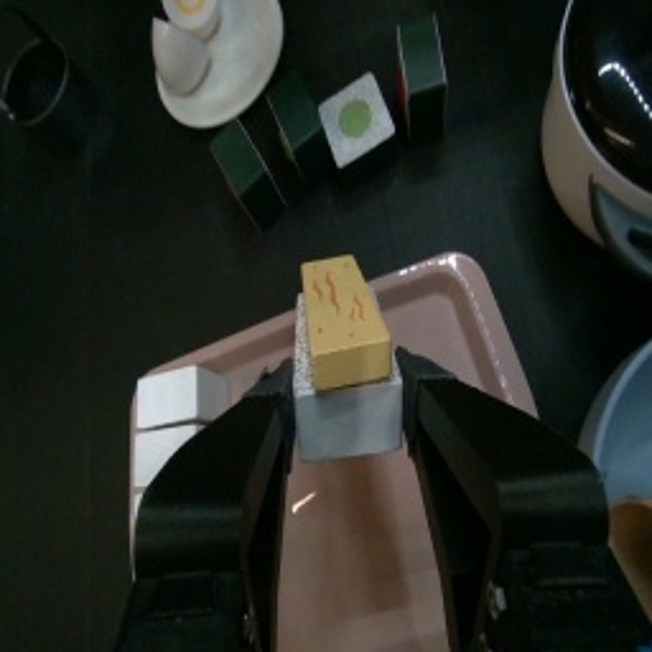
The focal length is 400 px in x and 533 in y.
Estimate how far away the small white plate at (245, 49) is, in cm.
26.7
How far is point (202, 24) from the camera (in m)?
0.260
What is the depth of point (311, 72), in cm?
26.4
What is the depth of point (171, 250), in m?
0.255
